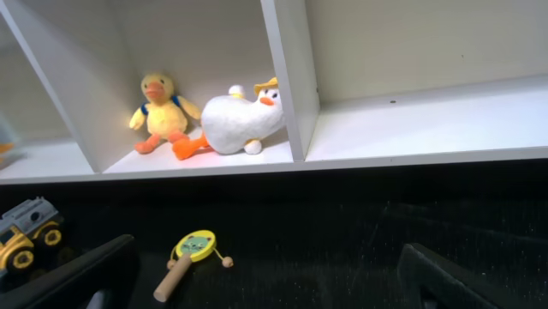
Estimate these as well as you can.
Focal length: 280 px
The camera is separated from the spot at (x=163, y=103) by 18 inches.
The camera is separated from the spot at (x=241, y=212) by 16 inches.
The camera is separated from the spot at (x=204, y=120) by 14 inches.
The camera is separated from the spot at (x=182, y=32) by 18 inches.
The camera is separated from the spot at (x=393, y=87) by 18 inches.
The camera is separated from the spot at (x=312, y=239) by 13 inches.
